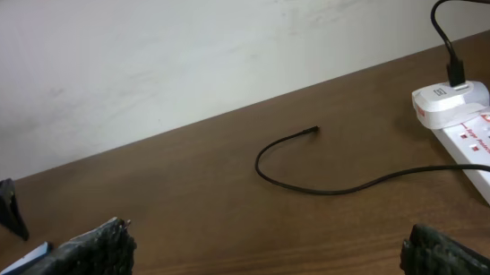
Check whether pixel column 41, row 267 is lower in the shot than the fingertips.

Yes

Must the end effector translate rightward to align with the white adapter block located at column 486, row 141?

Yes

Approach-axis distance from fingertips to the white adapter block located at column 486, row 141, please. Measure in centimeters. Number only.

18.3

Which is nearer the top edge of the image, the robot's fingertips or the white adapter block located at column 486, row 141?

The white adapter block located at column 486, row 141

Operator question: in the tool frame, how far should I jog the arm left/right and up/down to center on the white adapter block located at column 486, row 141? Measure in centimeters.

21.2 right, 5.9 down

